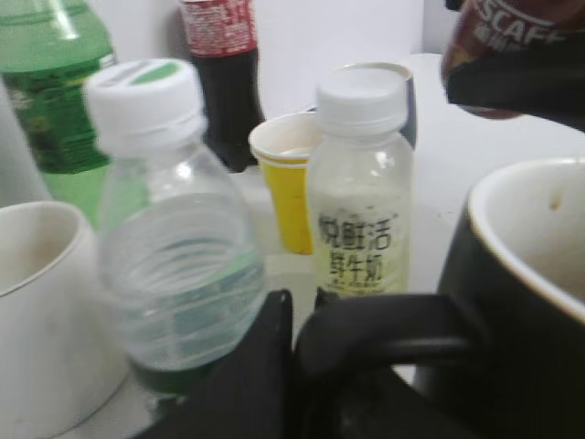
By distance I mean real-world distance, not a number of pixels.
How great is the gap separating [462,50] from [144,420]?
223 millimetres

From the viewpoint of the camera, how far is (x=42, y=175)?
0.266m

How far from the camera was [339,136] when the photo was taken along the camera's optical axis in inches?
7.62

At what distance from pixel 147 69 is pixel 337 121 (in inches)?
3.30

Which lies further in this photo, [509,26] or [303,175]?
[303,175]

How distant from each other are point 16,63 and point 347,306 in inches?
9.17

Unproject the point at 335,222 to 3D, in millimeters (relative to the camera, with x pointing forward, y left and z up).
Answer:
(205, -20, -9)

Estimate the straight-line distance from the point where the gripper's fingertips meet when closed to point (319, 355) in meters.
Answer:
0.048

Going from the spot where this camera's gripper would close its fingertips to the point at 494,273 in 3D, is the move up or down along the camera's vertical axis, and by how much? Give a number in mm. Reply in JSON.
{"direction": "up", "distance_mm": 21}

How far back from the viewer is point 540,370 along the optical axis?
68 mm

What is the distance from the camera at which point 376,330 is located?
0.072 m

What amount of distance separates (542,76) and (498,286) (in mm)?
108

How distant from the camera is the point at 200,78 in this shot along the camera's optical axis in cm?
40.9

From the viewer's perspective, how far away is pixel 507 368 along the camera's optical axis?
0.073 meters

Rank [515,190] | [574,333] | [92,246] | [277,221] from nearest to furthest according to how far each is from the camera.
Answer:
[574,333] → [515,190] → [92,246] → [277,221]

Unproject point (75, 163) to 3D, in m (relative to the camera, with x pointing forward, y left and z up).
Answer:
(0.255, 0.122, 0.023)

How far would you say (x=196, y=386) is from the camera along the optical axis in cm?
16.4

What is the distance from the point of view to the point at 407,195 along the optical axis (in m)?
0.204

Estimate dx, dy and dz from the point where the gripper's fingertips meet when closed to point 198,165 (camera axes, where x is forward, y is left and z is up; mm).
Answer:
(26, 33, 44)

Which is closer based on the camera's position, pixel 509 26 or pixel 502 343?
pixel 502 343

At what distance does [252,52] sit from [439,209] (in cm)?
21.3

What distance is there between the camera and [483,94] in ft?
0.553

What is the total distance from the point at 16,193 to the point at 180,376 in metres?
0.264

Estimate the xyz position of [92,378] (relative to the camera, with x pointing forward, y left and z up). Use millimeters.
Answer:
(224, 99, -86)

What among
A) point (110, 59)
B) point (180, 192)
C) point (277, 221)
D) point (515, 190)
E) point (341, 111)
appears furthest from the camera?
point (277, 221)

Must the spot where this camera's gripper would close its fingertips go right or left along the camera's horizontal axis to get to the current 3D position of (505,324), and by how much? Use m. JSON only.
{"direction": "right", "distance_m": 0.032}
